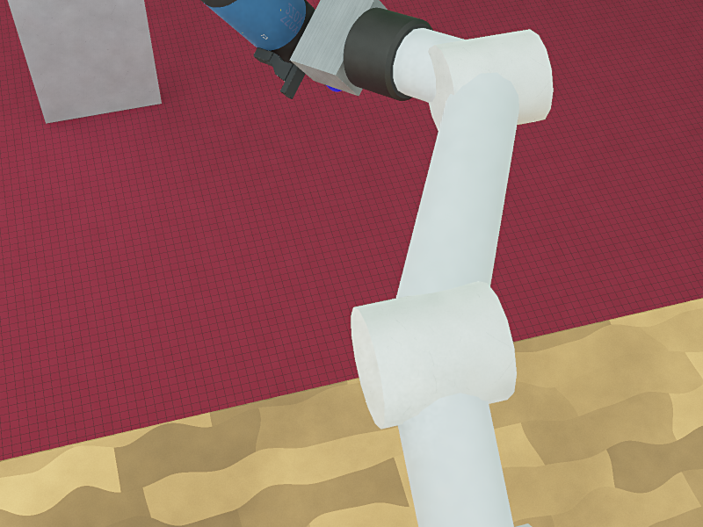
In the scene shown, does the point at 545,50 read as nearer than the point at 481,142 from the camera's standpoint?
No

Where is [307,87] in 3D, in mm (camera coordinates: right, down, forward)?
(-99, -395, 2229)

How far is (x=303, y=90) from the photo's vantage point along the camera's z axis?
7.295 ft

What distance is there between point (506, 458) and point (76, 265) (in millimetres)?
1312

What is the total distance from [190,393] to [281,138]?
0.63 m

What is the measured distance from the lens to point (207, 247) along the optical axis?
6.434ft

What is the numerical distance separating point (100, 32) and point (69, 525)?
4.660 ft

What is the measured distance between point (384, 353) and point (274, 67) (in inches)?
15.69

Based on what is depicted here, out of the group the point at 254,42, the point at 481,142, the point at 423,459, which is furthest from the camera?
the point at 254,42

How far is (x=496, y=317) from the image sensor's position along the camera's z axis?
21.37 inches

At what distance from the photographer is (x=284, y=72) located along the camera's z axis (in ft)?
2.77

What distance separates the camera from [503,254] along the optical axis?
1.98 m

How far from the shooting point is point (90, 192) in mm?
2031

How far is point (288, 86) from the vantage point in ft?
2.75

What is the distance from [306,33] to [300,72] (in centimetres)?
3.4

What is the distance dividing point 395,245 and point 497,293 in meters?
0.22

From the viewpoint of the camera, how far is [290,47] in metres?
0.87

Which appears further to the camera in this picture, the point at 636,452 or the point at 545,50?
the point at 636,452

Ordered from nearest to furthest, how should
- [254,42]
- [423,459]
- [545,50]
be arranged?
[423,459], [545,50], [254,42]

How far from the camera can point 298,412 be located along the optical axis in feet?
2.69

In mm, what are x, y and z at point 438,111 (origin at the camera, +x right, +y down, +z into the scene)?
(66, -116, 760)

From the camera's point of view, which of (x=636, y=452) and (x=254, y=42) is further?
(x=254, y=42)

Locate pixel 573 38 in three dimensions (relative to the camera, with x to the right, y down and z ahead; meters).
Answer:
(0.525, -0.534, 2.354)
